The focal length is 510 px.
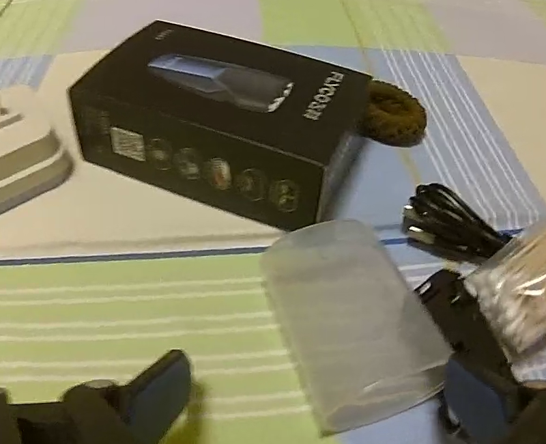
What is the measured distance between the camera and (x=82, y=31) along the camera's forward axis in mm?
334

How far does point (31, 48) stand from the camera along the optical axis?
318 mm

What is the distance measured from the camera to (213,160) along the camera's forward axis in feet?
0.700

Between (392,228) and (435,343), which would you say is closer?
(435,343)

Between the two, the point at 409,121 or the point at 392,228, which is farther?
the point at 409,121

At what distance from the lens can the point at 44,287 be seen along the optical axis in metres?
0.198

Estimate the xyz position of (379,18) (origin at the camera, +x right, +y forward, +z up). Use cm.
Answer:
(8.3, 38.5, 16.6)

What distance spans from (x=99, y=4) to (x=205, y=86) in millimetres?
212

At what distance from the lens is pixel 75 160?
0.813ft

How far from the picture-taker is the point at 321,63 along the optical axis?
244 mm

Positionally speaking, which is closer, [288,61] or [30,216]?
[30,216]

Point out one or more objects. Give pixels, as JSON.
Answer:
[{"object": "clear plastic cup", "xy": [355, 328]}]

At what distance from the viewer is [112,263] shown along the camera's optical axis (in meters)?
0.209

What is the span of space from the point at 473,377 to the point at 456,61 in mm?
297

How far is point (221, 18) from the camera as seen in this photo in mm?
358

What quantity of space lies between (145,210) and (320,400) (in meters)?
0.118

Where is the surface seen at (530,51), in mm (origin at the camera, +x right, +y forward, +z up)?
(220, 385, 151)

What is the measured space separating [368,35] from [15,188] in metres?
0.269
